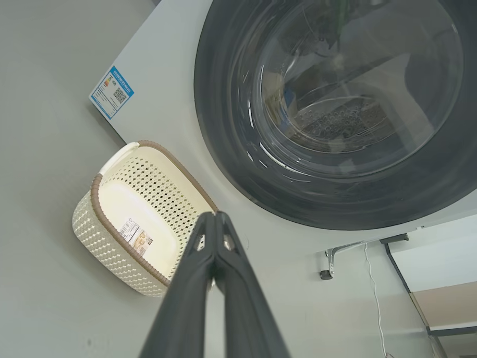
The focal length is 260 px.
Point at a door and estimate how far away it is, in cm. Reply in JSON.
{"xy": [369, 110], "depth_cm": 43.2}
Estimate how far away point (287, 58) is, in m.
0.43
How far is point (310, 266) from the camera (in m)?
1.25
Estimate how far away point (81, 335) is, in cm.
41.5
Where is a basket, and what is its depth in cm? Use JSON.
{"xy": [140, 214], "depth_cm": 59.7}
